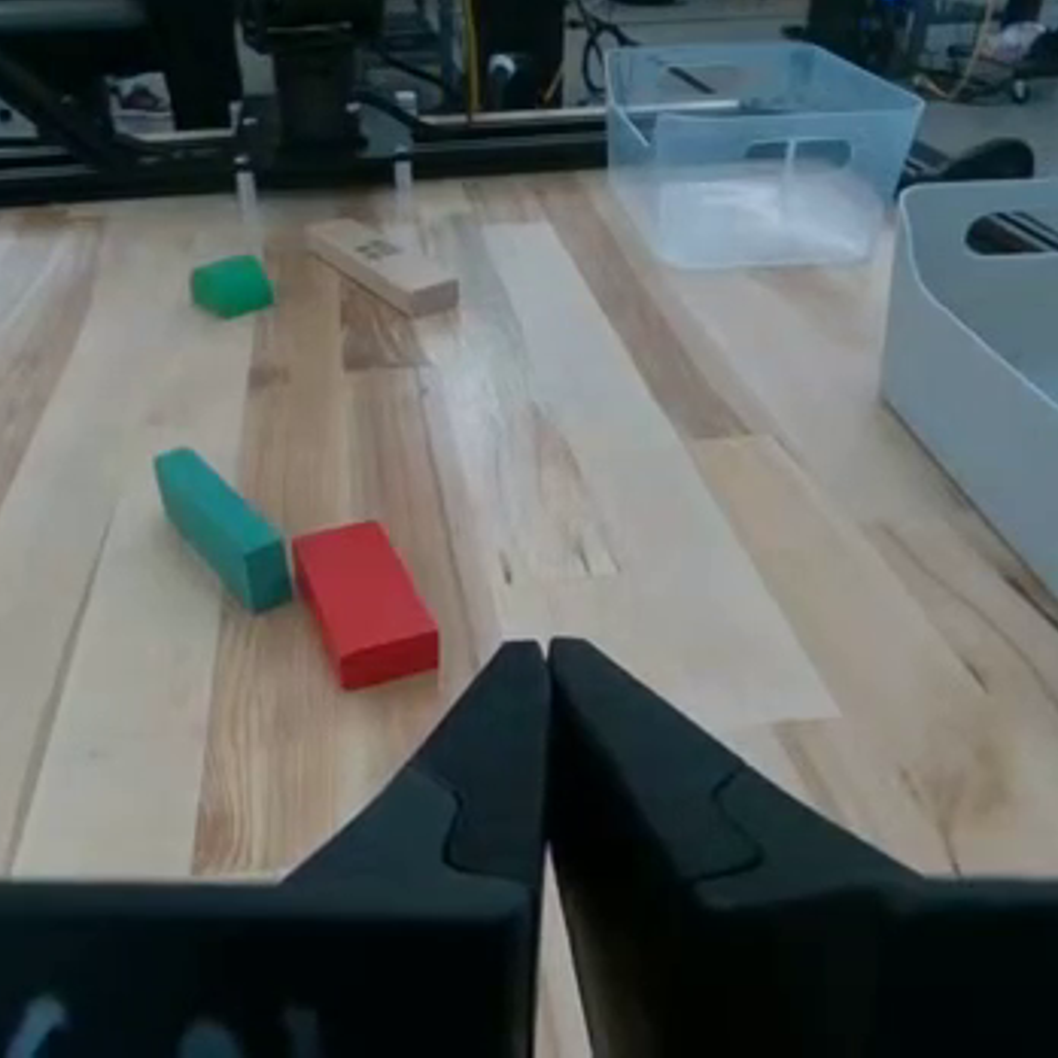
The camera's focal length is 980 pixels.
Swinging the camera to the right, is the red block at column 354, row 582 lost from view later or earlier than the middle of the current shot? -> Earlier
If you stood beside the camera facing the same way as the lens, which side is the red block at column 354, row 582 on, right or left? -> Left
